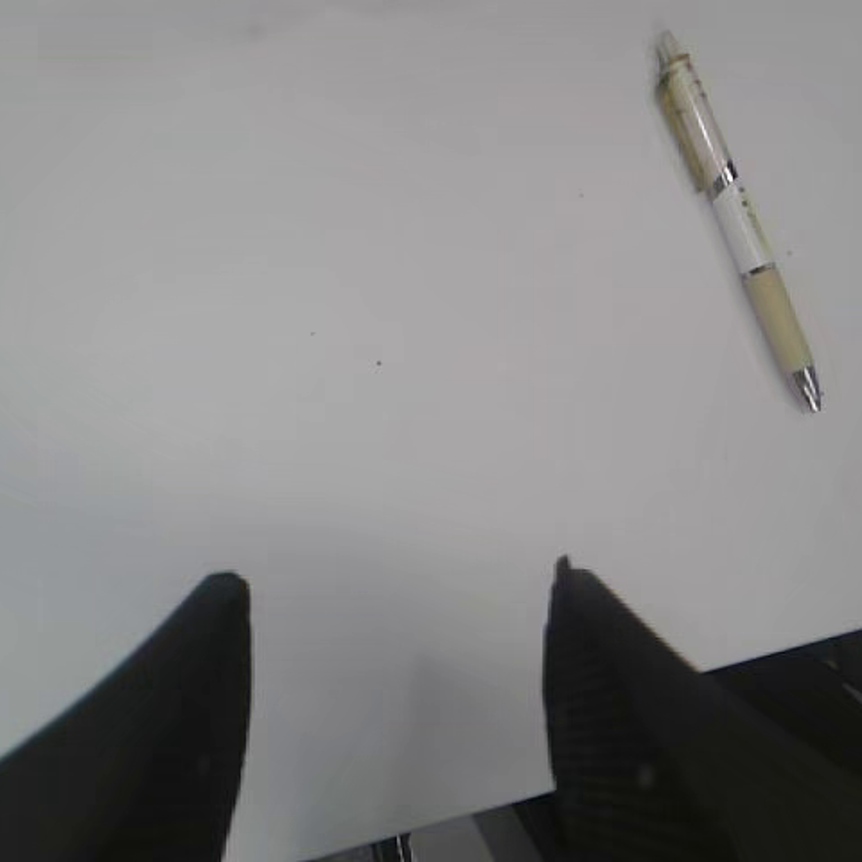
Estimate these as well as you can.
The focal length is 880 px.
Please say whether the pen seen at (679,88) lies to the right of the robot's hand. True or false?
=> True.
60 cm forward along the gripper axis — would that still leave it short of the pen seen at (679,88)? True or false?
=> False.
